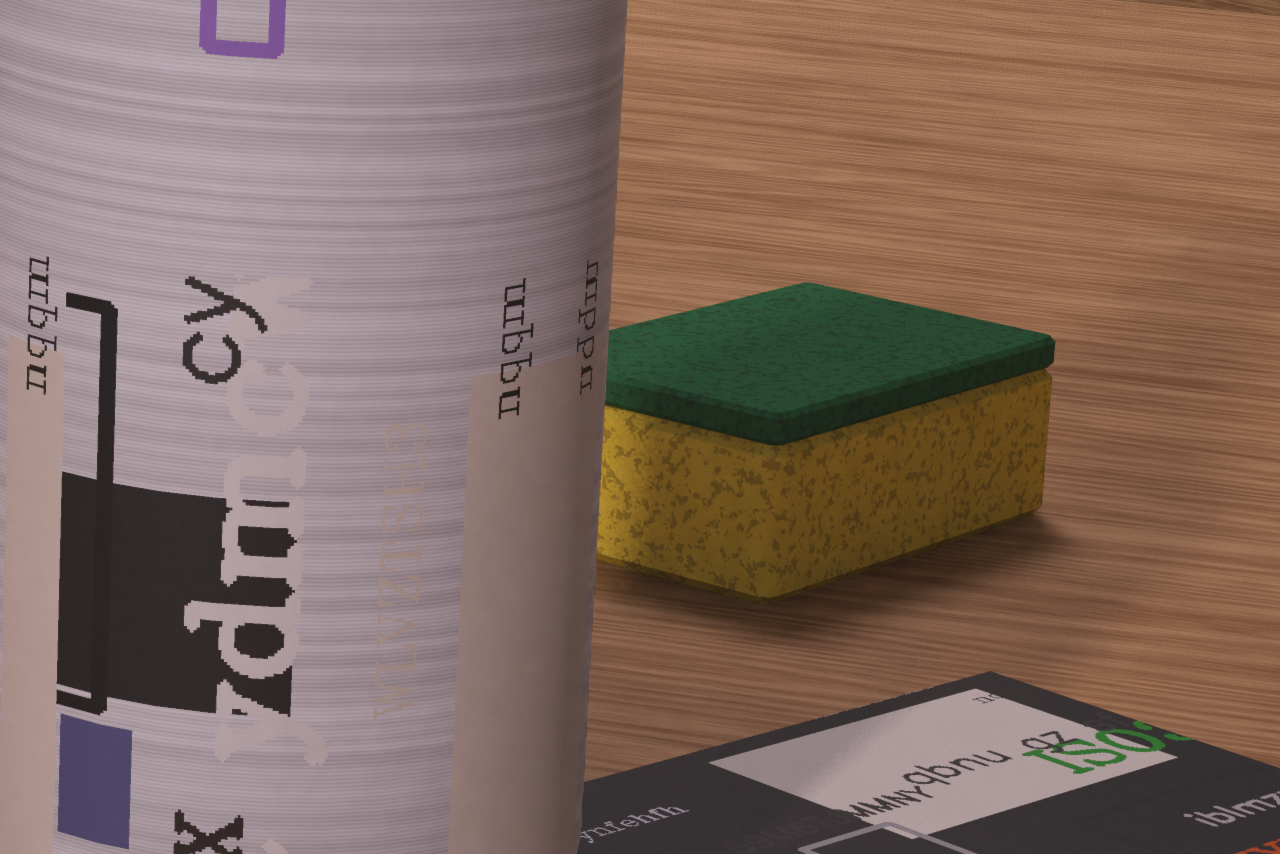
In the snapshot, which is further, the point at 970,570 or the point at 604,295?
the point at 970,570

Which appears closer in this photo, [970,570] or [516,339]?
[516,339]

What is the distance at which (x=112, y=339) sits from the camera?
0.497m

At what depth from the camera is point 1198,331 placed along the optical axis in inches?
39.95

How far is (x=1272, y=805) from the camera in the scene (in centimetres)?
63.2

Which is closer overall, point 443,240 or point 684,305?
point 443,240

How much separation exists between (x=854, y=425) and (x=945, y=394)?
0.089 ft

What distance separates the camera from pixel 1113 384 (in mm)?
961

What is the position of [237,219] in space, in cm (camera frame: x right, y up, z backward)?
(-4.4, 2.3, -49.0)

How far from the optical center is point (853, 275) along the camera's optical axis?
1051mm

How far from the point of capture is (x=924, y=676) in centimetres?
75.2

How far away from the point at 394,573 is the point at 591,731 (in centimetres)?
21.4

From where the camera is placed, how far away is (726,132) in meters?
1.216

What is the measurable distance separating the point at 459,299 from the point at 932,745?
0.573ft

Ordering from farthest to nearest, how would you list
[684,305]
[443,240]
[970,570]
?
[684,305]
[970,570]
[443,240]

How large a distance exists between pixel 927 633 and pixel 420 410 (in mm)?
289

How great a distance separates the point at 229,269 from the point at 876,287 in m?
0.558

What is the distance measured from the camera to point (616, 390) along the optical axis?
2.613 ft

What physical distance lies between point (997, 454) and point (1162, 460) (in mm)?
75

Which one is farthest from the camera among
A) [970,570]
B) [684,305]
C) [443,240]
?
[684,305]

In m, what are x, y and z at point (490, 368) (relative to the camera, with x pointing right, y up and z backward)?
(-0.017, 0.007, -0.503)

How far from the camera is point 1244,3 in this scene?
3.511 meters

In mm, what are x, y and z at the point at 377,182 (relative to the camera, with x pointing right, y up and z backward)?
(-29, 27, -490)
